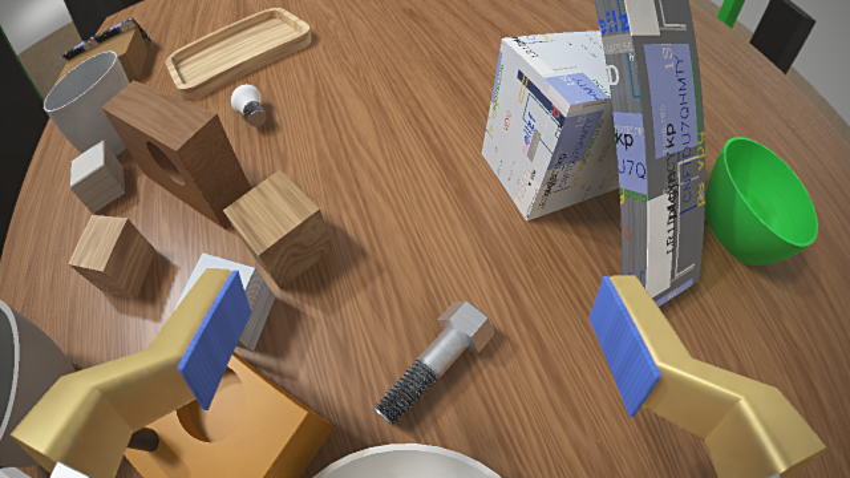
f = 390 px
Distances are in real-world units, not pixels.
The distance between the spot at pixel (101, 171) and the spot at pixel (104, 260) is 4.1 in.
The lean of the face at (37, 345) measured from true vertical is 3 degrees.
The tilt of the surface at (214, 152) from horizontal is 90 degrees.
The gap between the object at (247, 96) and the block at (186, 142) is 1.9 in.
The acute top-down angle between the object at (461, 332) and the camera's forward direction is 39 degrees.
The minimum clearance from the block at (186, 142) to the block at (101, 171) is 0.9 in.
